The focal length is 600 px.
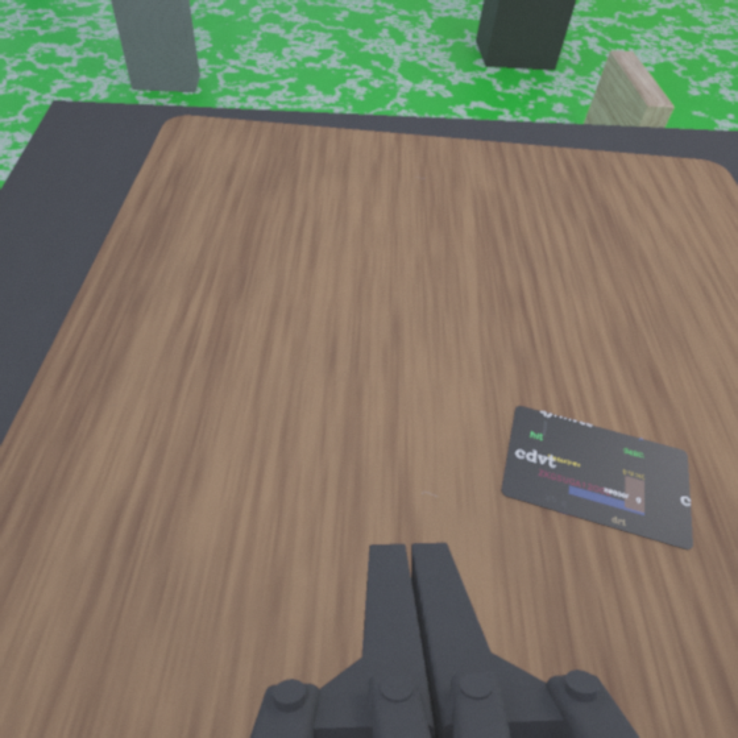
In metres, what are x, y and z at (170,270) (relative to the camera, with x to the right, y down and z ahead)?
(-0.117, -0.058, 0.352)

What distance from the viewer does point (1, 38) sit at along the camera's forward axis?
182.6cm

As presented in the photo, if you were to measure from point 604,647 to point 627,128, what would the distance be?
0.433 meters

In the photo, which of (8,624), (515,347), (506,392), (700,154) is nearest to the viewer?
(8,624)

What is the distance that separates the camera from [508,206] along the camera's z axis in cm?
41.9

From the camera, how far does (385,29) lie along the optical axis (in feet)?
6.805

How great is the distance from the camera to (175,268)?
35.4cm

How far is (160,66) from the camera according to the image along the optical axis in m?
1.636

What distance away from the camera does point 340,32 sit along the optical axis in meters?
2.033

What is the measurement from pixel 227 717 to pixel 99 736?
4.3 cm

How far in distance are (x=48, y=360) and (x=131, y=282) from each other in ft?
0.216

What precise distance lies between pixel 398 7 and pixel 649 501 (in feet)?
7.845

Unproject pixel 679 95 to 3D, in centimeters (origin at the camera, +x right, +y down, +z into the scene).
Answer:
(99.3, -87.5, 190.9)

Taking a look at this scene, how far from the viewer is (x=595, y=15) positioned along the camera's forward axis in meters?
2.302

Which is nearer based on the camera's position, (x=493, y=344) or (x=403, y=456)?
(x=403, y=456)

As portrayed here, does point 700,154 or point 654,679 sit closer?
point 654,679

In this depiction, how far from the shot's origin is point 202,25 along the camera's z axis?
6.524 ft

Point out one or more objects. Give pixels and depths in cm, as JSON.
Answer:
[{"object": "card", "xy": [600, 476], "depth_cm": 28.2}]
